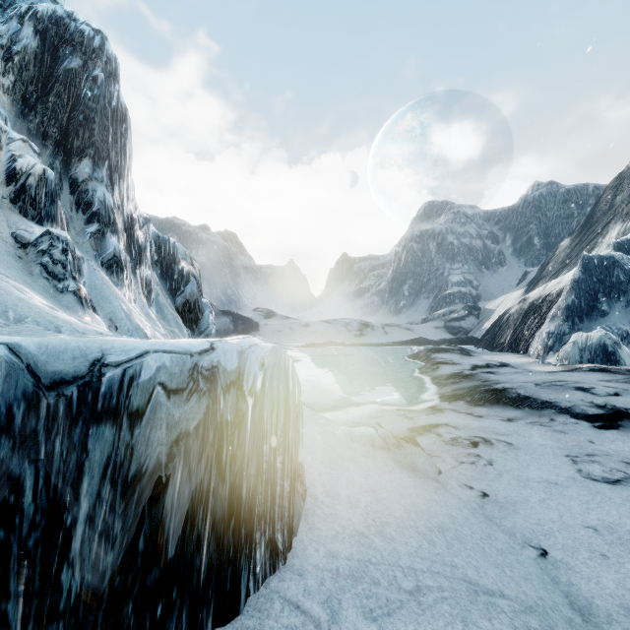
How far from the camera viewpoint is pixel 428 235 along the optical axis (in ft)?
232

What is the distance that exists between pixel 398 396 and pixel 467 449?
285 inches

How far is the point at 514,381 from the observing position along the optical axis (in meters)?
12.8

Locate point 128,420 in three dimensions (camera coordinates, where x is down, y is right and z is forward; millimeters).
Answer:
(426, -751, 1268)

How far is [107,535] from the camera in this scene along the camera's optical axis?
46.7 inches

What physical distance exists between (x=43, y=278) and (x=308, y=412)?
220 inches

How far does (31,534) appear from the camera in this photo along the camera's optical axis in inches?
39.4

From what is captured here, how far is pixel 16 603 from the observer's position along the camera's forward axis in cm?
96

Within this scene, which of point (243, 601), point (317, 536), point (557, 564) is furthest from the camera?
point (557, 564)

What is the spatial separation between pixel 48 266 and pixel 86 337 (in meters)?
3.15

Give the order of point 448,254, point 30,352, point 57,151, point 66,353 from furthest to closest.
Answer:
point 448,254 > point 57,151 > point 66,353 > point 30,352

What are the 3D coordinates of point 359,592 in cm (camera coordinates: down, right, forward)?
(192, 31, 218)

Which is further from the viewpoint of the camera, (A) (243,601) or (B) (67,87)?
(B) (67,87)

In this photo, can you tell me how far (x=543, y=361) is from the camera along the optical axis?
19.8 meters

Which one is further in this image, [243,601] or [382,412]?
[382,412]

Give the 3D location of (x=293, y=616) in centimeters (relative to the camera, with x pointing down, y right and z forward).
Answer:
(169, -12, 176)

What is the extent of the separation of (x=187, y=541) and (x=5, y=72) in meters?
8.36

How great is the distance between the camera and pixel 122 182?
23.2 feet

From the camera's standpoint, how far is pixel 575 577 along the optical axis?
3387 mm

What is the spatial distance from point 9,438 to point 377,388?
15.5 metres

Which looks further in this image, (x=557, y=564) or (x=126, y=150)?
(x=126, y=150)

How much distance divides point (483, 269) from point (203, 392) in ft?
228

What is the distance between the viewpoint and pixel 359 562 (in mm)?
2516
